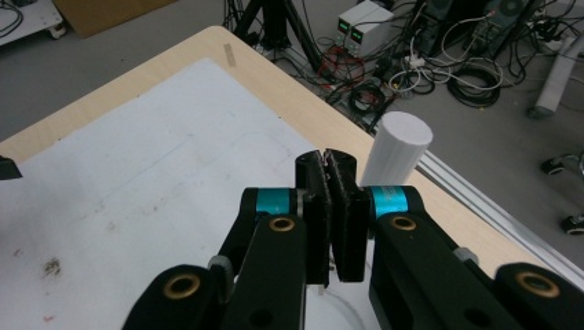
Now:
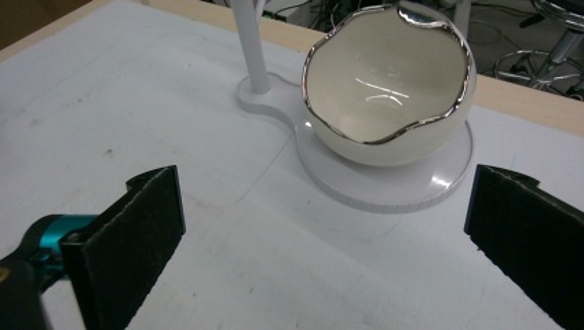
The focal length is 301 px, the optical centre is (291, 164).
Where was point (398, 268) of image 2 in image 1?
out of view
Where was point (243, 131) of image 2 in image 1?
[313, 317]
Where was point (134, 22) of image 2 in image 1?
[218, 103]
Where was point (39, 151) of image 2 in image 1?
[112, 271]
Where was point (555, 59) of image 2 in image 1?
out of view
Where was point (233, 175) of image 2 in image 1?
out of view
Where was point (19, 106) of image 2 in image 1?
[99, 197]
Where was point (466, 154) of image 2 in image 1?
out of view
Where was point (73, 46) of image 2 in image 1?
[155, 120]
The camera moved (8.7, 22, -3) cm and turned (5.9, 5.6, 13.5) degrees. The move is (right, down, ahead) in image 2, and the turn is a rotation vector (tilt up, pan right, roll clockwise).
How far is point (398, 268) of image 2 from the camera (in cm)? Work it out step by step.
In image 1: out of view, so can't triangulate
Depth by eye ~ 23.1 cm
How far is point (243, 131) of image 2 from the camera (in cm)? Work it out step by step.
In image 1: (313, 317)
Lens distortion: small
Corrected for the turn = (313, 317) rotated by (-5.9, -5.6, -13.5) degrees = (325, 350)
Shift in y = 350 - 131 = 219 px
Pixels from centre = 350 - 164 = 186 px
Depth = (focal length * move down - pixels from centre * move ahead) / shift = (301 * 22 - 186 * (-3)) / 219 = (6622 - (-558)) / 219 = 7180 / 219 = 32.8 cm
